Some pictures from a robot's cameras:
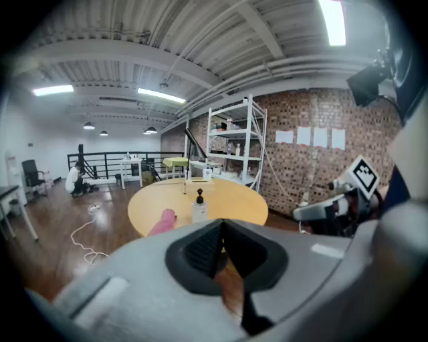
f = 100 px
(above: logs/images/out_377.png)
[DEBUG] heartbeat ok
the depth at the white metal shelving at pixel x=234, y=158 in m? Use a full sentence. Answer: The z-distance from the camera to the white metal shelving at pixel x=234, y=158 is 1.50m.
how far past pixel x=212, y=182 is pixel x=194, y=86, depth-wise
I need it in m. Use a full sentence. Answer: How much farther pixel x=194, y=86 is than pixel x=212, y=182 from the camera: 1.40m.
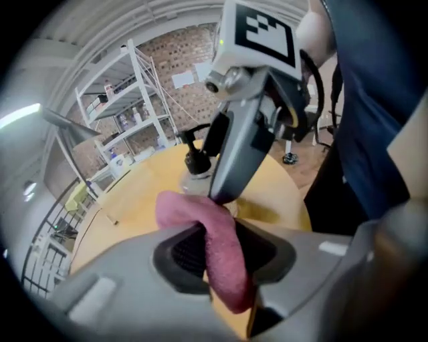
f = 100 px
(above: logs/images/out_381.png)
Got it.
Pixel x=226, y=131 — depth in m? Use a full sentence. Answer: In camera coordinates, pixel x=226, y=131 has a depth of 0.15m.
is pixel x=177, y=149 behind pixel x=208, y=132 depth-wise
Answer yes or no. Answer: yes
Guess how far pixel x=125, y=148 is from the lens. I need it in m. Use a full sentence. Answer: Measured from the camera, pixel x=125, y=148 is 1.40m away.
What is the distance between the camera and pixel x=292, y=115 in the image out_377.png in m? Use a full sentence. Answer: Pixel x=292, y=115 in the image out_377.png lies at roughly 1.30m from the camera.
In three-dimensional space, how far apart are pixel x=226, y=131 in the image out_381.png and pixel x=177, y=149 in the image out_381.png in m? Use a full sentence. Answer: Pixel x=226, y=131 in the image out_381.png and pixel x=177, y=149 in the image out_381.png are 0.55m apart.
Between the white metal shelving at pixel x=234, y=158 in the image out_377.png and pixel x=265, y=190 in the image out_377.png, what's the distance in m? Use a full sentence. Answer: Going straight from the white metal shelving at pixel x=234, y=158 in the image out_377.png to pixel x=265, y=190 in the image out_377.png covers 0.88m.
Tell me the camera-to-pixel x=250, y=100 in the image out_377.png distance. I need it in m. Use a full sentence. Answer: Pixel x=250, y=100 in the image out_377.png has a depth from the camera of 1.21m.
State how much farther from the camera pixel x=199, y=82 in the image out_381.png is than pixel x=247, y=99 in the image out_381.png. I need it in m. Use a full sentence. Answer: The camera's distance to pixel x=199, y=82 in the image out_381.png is greater than its distance to pixel x=247, y=99 in the image out_381.png by 1.06m.
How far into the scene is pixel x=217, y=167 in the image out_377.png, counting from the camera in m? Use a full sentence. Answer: The distance from the camera to pixel x=217, y=167 in the image out_377.png is 2.02m.
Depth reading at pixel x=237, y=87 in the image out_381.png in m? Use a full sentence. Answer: Pixel x=237, y=87 in the image out_381.png has a depth from the camera of 0.08m.
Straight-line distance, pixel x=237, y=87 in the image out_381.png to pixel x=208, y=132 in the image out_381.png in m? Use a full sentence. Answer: Between pixel x=237, y=87 in the image out_381.png and pixel x=208, y=132 in the image out_381.png, the distance is 0.07m.
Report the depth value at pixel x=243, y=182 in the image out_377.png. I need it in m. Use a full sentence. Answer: In camera coordinates, pixel x=243, y=182 in the image out_377.png has a depth of 1.44m.
